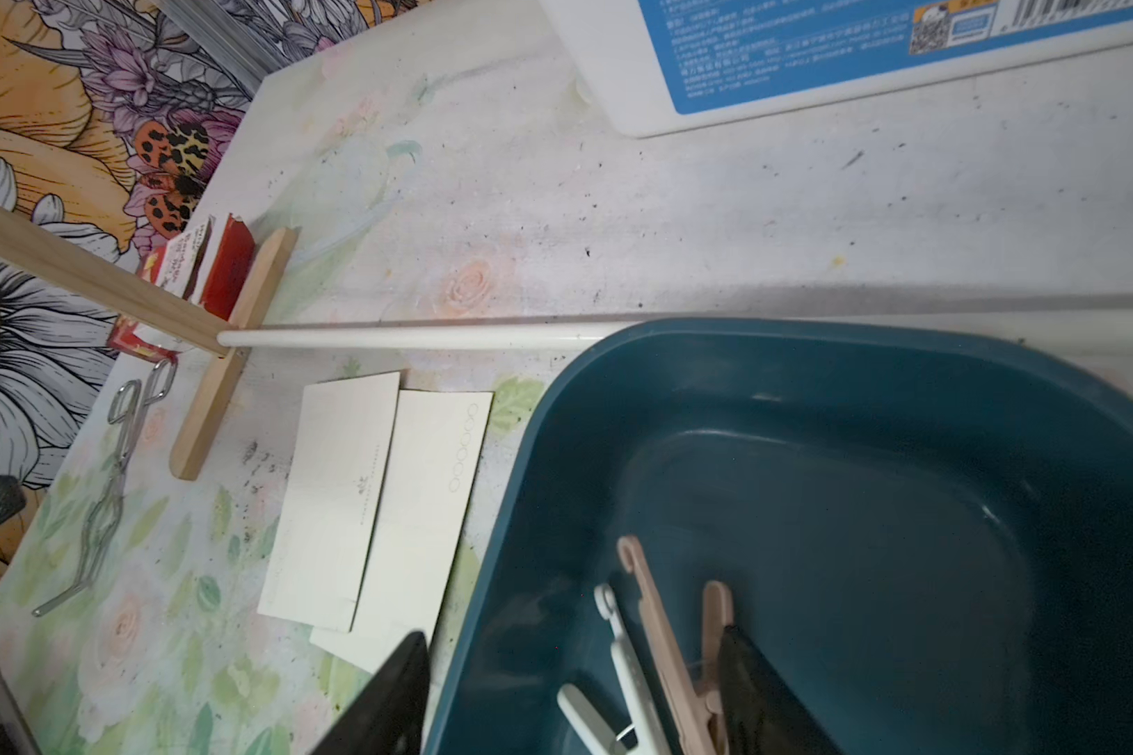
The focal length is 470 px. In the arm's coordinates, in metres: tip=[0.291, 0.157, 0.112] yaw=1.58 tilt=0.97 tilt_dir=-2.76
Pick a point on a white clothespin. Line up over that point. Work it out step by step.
White clothespin: pixel (636, 699)
Going straight down, the gripper lands at: (697, 628)
Error right in the image ≈ -0.021 m
Error up in the image ≈ -0.022 m
Image right, in the arm's axes = (cos(yaw), sin(yaw)) = (cos(1.58), sin(1.58)) = (-0.009, 1.000)
Image up, in the arm's axes = (-sin(yaw), cos(yaw)) = (-1.000, -0.009)
Move = error right × image right + error up × image up = -0.021 × (-0.009, 1.000) + (-0.022) × (-1.000, -0.009) = (0.022, -0.021) m
Goal = tip + move = (0.291, 0.157) + (0.022, -0.021) = (0.313, 0.136) m
Length of the move = √(0.022² + (-0.021)²) = 0.030 m
Lined up before moving (within 0.02 m)? 0.030 ≥ 0.02, so no
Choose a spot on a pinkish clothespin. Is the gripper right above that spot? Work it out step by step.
Pinkish clothespin: pixel (665, 641)
Going straight down, the gripper lands at: (697, 628)
Error right in the image ≈ -0.006 m
Error up in the image ≈ -0.003 m
Image right, in the arm's axes = (cos(yaw), sin(yaw)) = (cos(1.58), sin(1.58)) = (-0.009, 1.000)
Image up, in the arm's axes = (-sin(yaw), cos(yaw)) = (-1.000, -0.009)
Move = error right × image right + error up × image up = -0.006 × (-0.009, 1.000) + (-0.003) × (-1.000, -0.009) = (0.003, -0.006) m
Goal = tip + move = (0.291, 0.157) + (0.003, -0.006) = (0.294, 0.151) m
Length of the move = √(0.003² + (-0.006)²) = 0.007 m
Lined up (within 0.02 m)? 0.007 < 0.02, so yes
